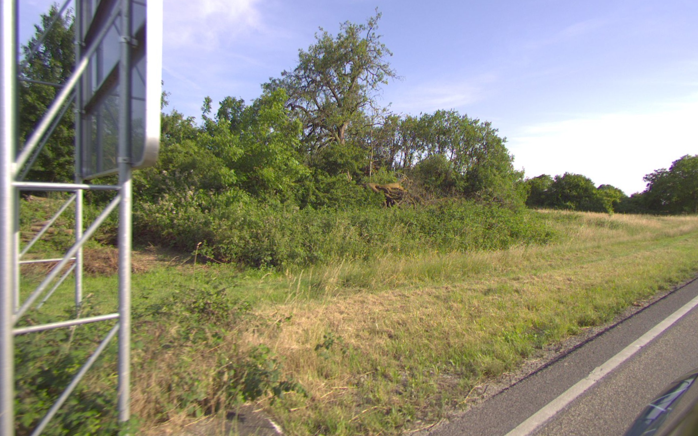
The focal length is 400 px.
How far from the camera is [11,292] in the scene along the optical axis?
6.92 m

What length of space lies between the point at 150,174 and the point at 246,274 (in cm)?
975

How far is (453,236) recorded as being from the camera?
1330 centimetres

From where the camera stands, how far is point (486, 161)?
3066cm

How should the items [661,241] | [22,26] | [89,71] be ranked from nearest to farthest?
1. [22,26]
2. [89,71]
3. [661,241]

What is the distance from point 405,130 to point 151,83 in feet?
99.3

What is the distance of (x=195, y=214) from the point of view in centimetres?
1256

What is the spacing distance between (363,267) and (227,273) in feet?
10.2

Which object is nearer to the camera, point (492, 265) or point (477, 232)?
point (492, 265)

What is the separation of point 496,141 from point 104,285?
31.0 m

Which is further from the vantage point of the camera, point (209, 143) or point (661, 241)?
point (661, 241)

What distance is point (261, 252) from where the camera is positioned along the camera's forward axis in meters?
10.2

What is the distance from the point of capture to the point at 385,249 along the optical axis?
11.8 m

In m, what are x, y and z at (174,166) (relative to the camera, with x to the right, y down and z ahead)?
(-8.07, -2.27, 18.11)

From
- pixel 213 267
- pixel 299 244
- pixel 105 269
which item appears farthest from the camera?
pixel 299 244

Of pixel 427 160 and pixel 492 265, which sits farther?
pixel 427 160

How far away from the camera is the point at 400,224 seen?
533 inches

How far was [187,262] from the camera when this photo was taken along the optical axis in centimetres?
1045

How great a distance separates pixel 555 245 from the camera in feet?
48.4

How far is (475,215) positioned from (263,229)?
9.65 meters

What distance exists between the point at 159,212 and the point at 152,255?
2578 mm

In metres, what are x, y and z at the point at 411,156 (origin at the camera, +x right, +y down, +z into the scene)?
(5.67, -5.33, 35.91)

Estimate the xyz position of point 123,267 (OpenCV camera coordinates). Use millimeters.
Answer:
(-4873, 1033, 8510)
